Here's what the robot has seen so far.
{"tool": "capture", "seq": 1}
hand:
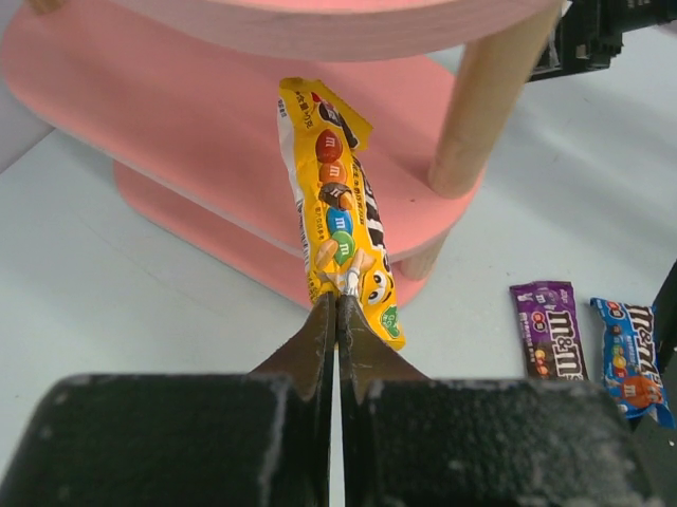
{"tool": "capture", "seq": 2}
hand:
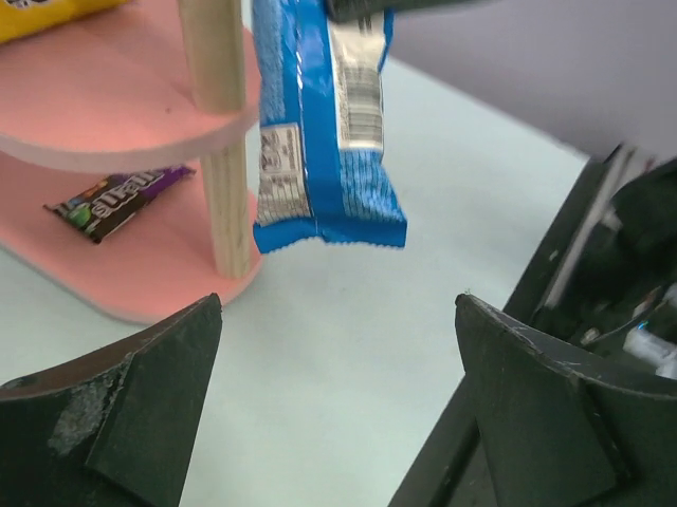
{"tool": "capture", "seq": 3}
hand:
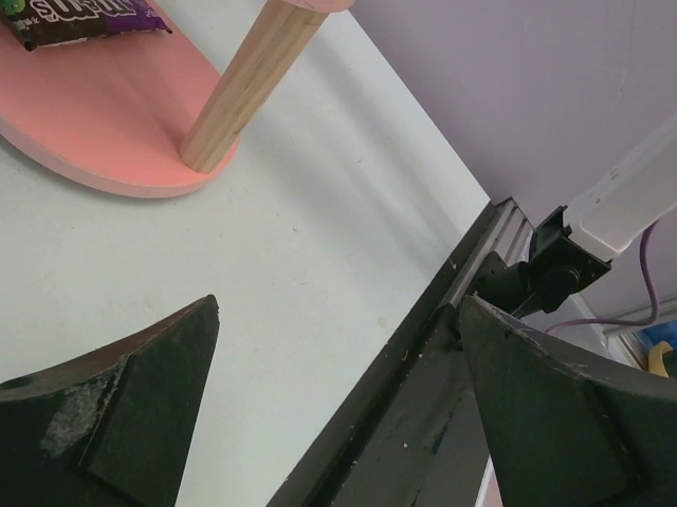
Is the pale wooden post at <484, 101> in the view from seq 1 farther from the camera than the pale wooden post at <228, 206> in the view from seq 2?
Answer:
no
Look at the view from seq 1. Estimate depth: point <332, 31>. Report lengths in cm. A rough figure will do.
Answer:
10 cm
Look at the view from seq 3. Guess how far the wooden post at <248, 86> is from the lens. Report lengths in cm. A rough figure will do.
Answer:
24 cm
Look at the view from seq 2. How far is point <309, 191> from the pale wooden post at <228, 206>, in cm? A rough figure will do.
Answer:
15 cm
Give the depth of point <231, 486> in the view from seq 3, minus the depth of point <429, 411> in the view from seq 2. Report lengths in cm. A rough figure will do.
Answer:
-10 cm
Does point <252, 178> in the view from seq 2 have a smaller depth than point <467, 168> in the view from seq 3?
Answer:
yes
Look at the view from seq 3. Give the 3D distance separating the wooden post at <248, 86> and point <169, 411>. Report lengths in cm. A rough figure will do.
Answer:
20 cm
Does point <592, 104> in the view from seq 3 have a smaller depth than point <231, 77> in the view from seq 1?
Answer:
no
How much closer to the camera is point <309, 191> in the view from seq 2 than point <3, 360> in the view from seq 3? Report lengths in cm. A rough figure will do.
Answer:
5 cm
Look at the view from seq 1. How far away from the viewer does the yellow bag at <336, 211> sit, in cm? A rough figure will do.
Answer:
16 cm
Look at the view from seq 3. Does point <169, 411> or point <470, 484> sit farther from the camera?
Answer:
point <470, 484>
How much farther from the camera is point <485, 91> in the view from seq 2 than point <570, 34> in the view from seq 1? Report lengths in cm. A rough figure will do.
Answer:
37 cm
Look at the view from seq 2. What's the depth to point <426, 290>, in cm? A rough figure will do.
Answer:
42 cm
